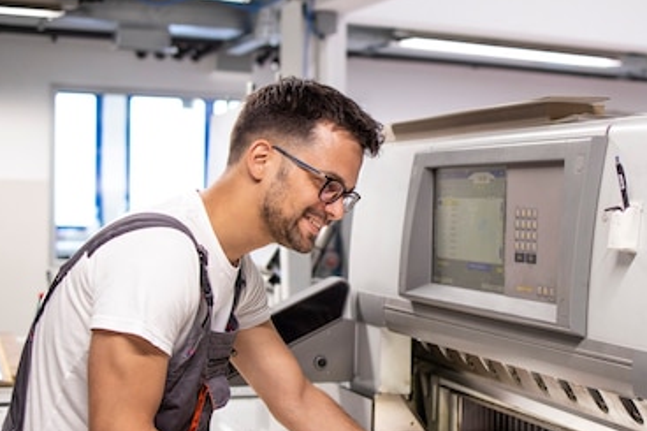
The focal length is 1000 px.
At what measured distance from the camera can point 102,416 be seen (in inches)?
59.0

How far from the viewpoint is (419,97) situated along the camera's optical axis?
28.0ft

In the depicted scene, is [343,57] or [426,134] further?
[343,57]

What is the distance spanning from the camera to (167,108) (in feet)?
26.6

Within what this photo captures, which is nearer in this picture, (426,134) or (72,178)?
(426,134)

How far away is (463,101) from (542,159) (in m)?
7.13

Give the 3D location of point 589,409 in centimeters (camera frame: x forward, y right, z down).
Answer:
(164, 44, 32)

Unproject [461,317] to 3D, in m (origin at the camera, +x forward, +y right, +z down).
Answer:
(1.86, 0.26, 0.19)

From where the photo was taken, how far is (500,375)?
189 centimetres

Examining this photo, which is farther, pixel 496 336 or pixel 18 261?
pixel 18 261

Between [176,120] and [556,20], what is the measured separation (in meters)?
3.66

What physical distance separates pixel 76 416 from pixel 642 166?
3.25ft

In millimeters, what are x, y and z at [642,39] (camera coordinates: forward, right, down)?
(5575, 1799, -993)

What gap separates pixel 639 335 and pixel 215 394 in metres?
0.76

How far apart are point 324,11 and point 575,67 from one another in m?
3.82

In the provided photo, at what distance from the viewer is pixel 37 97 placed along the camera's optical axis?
765 cm

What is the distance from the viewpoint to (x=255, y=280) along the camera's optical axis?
1.97 m

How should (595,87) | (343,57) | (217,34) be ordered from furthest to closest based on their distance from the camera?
(595,87)
(217,34)
(343,57)

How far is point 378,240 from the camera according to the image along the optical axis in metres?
2.18

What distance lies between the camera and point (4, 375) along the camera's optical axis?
11.6ft

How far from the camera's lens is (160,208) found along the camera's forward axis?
5.72ft

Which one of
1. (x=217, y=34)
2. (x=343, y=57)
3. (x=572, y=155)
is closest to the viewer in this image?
(x=572, y=155)

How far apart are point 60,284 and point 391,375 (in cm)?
77
